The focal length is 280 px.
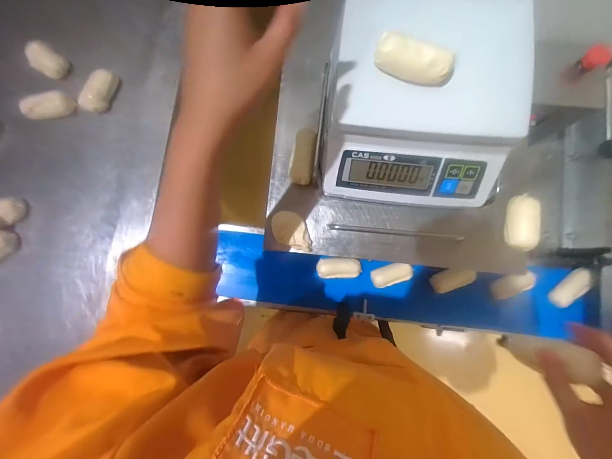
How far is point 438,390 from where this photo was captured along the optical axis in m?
0.228

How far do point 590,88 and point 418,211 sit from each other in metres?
0.426

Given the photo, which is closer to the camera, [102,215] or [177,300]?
[177,300]

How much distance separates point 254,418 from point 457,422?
150mm

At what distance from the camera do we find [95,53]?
51.4 cm

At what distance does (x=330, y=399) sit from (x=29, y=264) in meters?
0.737

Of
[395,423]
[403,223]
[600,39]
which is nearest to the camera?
[395,423]

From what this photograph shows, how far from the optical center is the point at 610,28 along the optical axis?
759mm

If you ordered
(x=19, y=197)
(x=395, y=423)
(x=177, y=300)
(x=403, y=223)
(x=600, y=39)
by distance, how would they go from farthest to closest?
(x=600, y=39)
(x=19, y=197)
(x=403, y=223)
(x=177, y=300)
(x=395, y=423)

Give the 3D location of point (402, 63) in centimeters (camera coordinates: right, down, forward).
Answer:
(11.0, -18.8, 31.4)

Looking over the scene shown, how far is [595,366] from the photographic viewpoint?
266 millimetres

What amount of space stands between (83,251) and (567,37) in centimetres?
140.0

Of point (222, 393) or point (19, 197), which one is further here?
point (19, 197)

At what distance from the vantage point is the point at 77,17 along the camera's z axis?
488 millimetres

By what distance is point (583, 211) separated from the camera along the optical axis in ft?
2.048

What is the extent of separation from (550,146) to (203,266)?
0.856m

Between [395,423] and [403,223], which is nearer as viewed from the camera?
[395,423]

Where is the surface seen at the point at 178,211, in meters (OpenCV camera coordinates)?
(-0.103, -0.014, 0.224)

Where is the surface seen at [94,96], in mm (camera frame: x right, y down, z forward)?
(-392, -247, 512)

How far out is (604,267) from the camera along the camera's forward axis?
0.534 m

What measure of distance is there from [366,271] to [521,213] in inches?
11.74

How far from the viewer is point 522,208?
0.425 metres

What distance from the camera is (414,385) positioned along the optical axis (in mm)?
222
